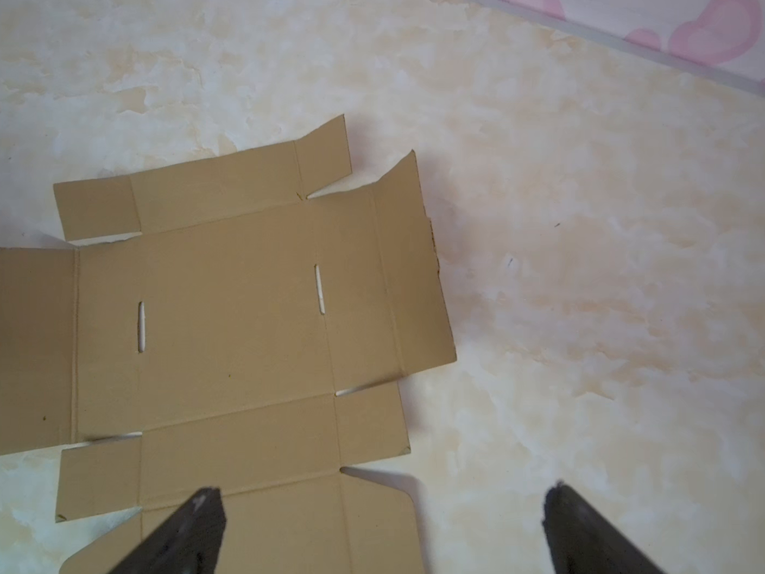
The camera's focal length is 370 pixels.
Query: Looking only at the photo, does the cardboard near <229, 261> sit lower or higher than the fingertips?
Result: The cardboard near <229, 261> is higher in the photo.
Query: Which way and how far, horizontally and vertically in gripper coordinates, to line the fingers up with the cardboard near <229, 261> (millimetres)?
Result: It's 128 mm to the left and 21 mm down in the gripper's frame.
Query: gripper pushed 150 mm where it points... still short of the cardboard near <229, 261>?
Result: yes
